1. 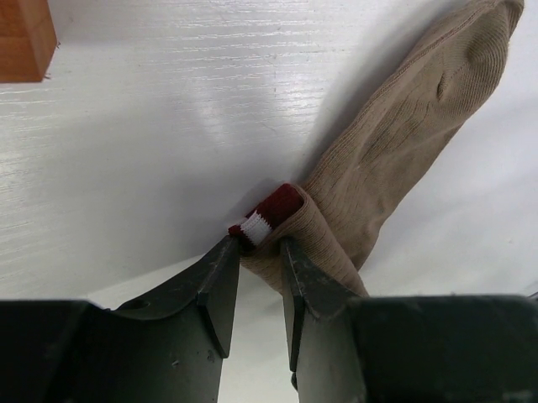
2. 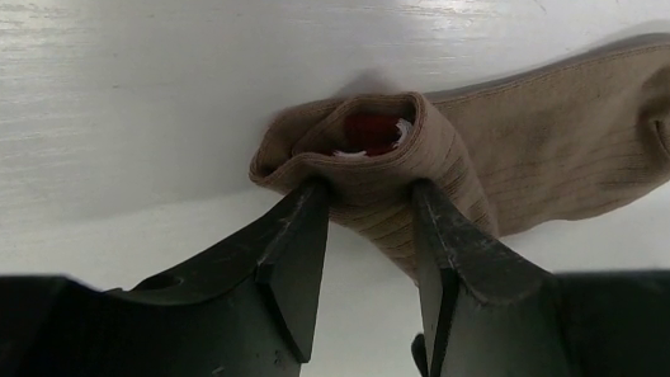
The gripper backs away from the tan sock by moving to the left.
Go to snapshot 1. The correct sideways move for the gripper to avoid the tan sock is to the left.
